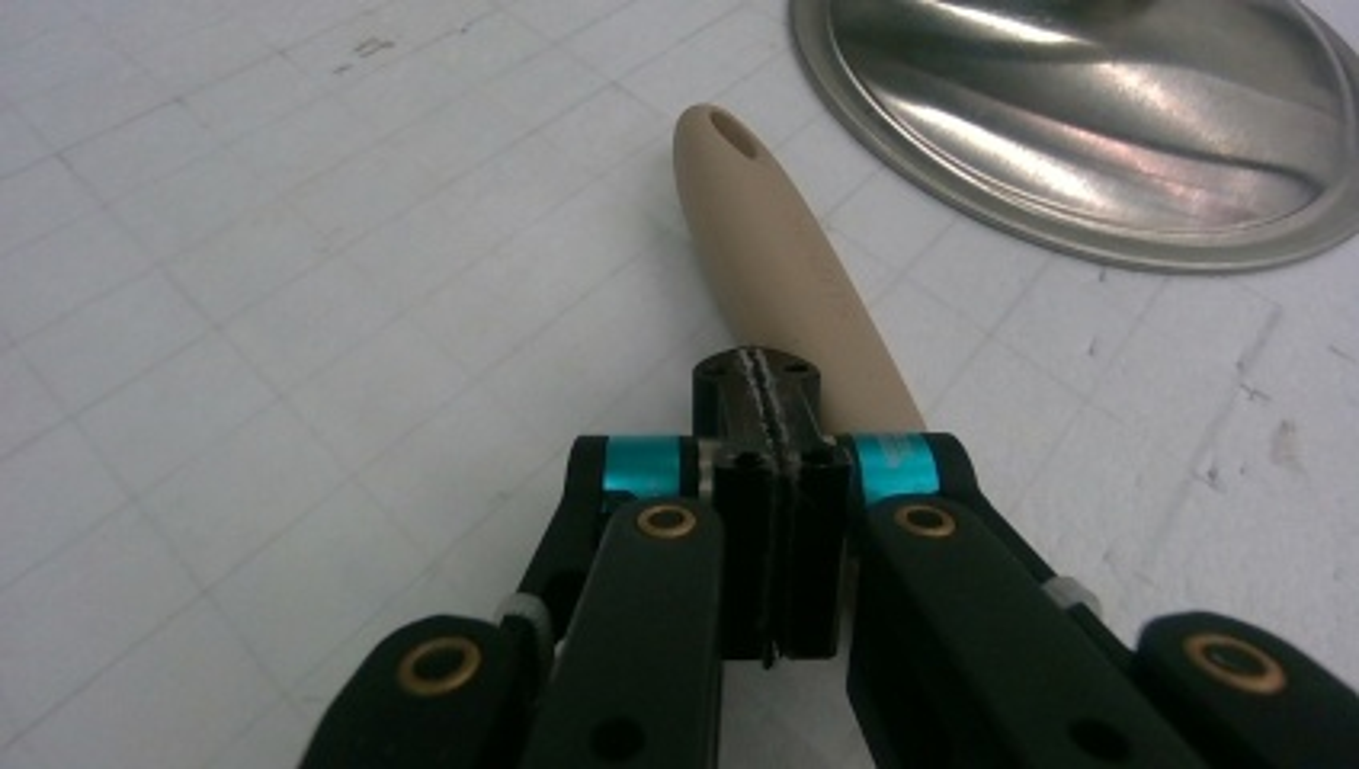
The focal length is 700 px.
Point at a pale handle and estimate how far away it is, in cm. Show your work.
Location: (790, 305)
Endpoints: (725, 312), (832, 254)
Size in pixels = sqrt((832 - 725)^2 + (312 - 254)^2) = 122 px
Actual size ≈ 1.8 cm
Depth = focal length * actual size / size in pixels = 700 * 1.8 / 122 = 10.3 cm
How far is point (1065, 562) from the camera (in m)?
0.11
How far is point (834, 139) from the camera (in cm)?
15.3
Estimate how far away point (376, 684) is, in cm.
5.2
